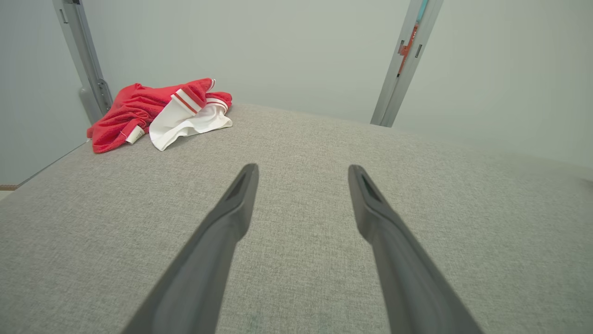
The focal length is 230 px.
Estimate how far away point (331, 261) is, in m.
0.197
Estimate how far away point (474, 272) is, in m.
0.202
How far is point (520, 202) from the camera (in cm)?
29.2
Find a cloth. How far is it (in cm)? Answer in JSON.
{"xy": [192, 116], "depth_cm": 33.4}
